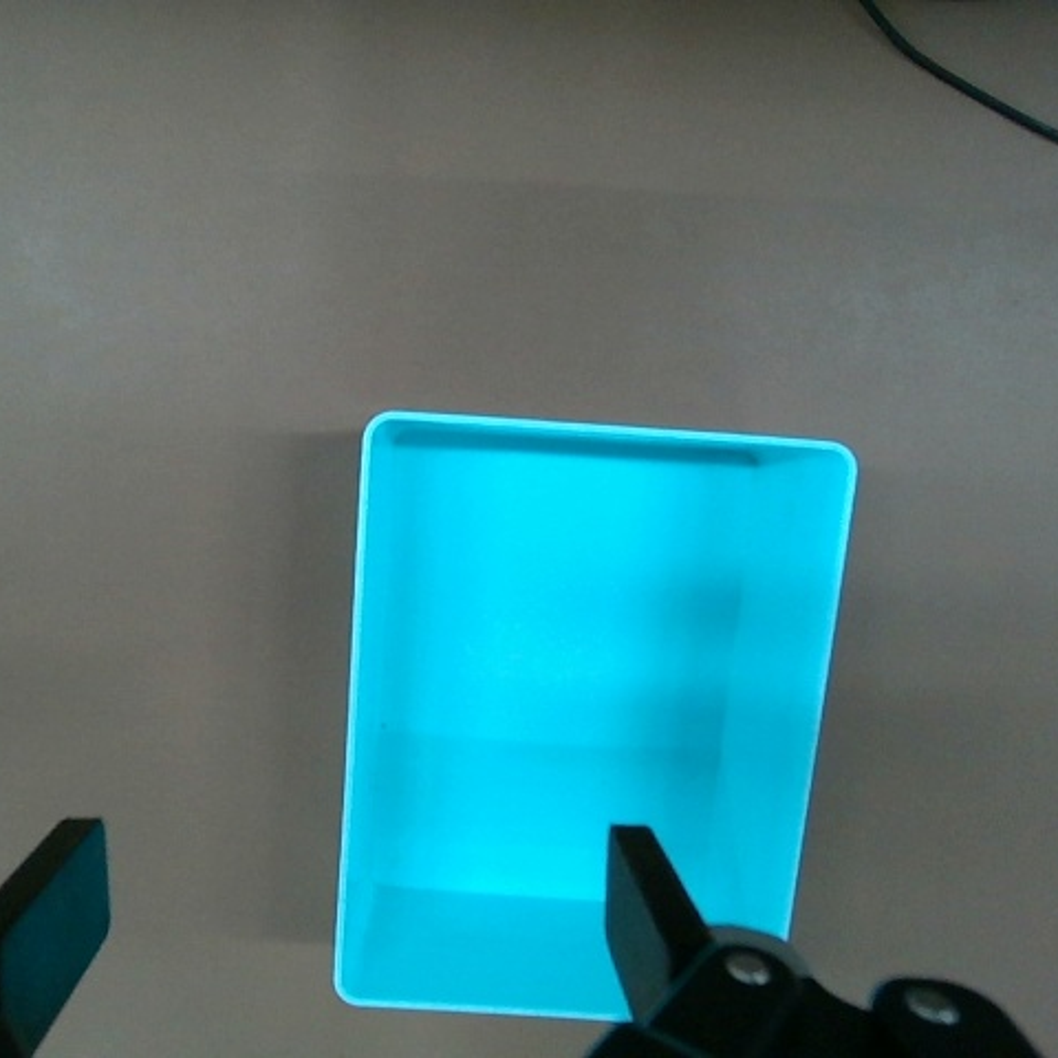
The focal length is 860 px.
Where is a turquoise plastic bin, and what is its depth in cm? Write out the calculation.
Pixel: (596, 607)
Edge pixels: (574, 1016), (611, 428)
Size in pixels = √((611 − 574)² + (1016 − 428)²) = 589 px
Physical size ≈ 32.5 cm
Depth = focal length × physical size ÷ size in pixels = 860 × 32.5 ÷ 589 = 47.5 cm
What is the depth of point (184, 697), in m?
0.54
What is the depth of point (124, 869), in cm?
55.5
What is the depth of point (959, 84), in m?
0.47
